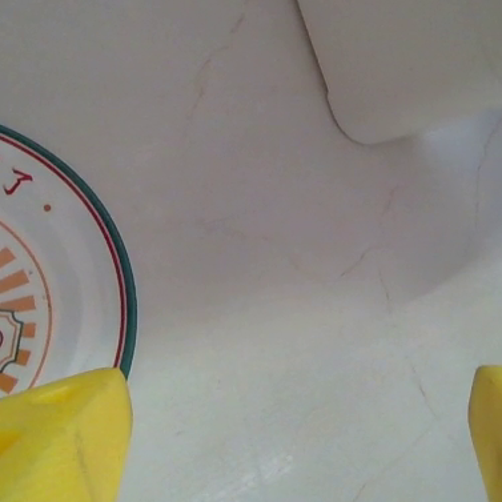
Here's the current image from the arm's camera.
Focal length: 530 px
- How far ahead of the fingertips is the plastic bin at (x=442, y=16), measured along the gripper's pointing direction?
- The plastic bin at (x=442, y=16): 24.4 cm.
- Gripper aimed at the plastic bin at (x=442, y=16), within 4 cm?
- No
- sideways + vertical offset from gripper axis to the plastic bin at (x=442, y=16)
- Move 8.3 cm to the right and 3.7 cm up.
